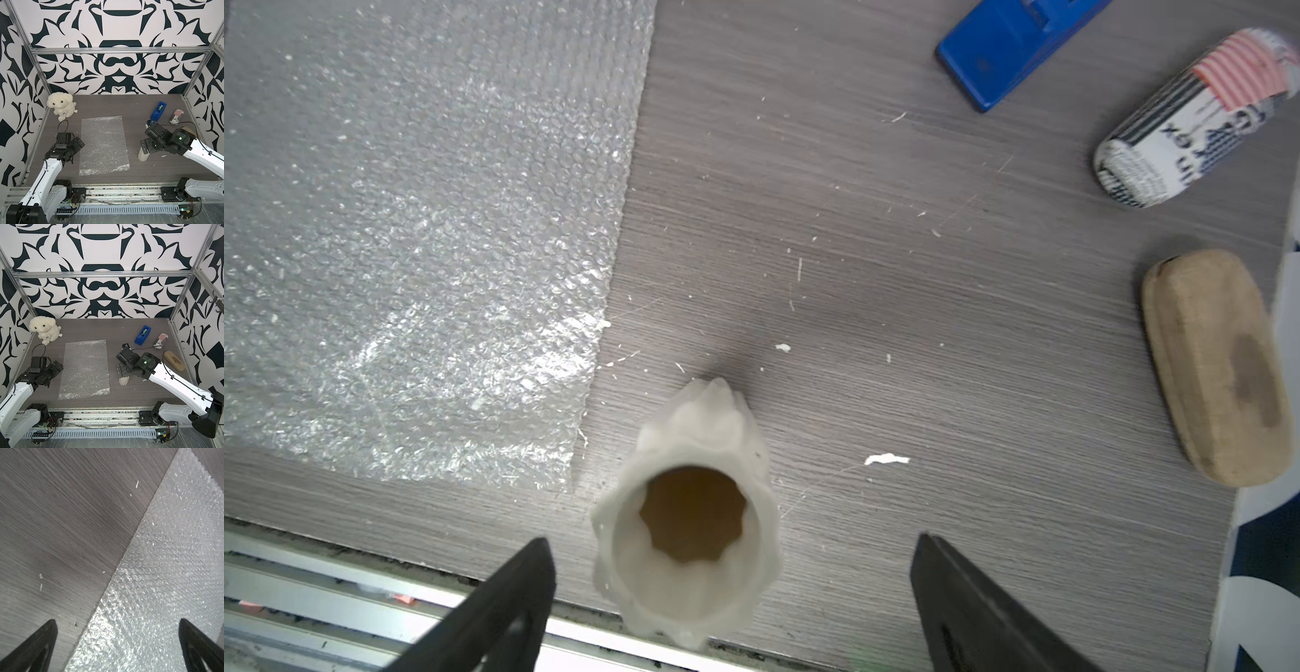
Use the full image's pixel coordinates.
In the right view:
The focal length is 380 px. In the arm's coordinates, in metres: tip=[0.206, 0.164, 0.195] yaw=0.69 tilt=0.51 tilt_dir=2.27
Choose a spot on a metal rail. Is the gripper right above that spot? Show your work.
Metal rail: pixel (312, 582)
Going straight down, the gripper lands at: (747, 424)
Gap right in the picture ≈ -0.313 m
Gap up in the picture ≈ -0.107 m
Picture right, in the arm's axes = (cos(yaw), sin(yaw)) = (cos(0.69), sin(0.69)) = (0.771, 0.637)
Picture up, in the arm's axes = (-sin(yaw), cos(yaw)) = (-0.637, 0.771)
Move = gap right × picture right + gap up × picture up = -0.313 × (0.771, 0.637) + (-0.107) × (-0.637, 0.771) = (-0.173, -0.282) m
Target = tip + move = (0.206, 0.164) + (-0.173, -0.282) = (0.033, -0.118) m
Length of the move = √((-0.173)² + (-0.282)²) = 0.331 m
Lined up (within 0.02 m)? 0.331 ≥ 0.02, so no
